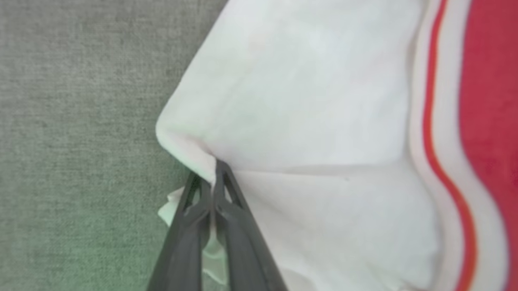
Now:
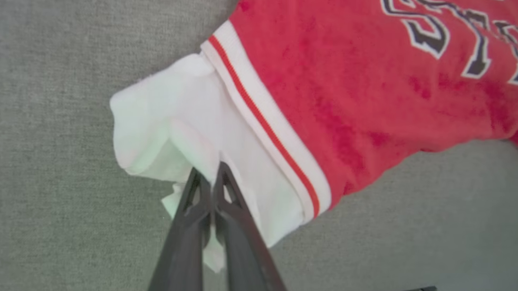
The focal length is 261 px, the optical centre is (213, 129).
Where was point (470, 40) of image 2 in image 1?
out of view
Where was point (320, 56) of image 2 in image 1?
out of view
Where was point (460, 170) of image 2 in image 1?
out of view
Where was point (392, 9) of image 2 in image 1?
out of view
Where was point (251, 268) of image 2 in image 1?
on the gripper
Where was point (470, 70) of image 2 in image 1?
out of view
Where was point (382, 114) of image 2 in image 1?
out of view
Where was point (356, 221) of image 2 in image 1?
out of view
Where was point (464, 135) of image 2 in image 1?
out of view
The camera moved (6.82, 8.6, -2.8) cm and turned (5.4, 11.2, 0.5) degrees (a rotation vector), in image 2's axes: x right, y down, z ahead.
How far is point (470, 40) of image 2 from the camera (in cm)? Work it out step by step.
Match in image 1: out of view, so can't triangulate
Depth ≈ 13.2 cm
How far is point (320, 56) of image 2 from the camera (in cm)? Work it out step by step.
Match in image 1: out of view, so can't triangulate
Depth ≈ 12.9 cm
